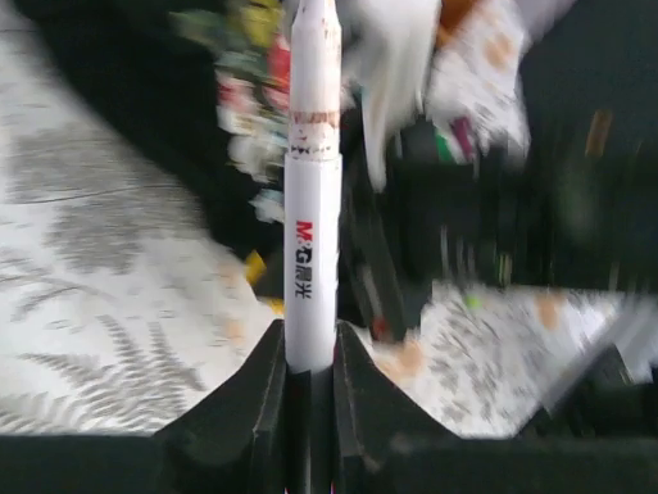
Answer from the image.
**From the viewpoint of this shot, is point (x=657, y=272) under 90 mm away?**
no

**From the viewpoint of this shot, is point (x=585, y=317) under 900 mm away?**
yes

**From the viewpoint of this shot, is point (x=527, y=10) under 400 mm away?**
no

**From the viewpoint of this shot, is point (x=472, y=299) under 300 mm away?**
no

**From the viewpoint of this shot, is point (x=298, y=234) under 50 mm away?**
no

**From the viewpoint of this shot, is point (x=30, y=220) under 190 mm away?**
no

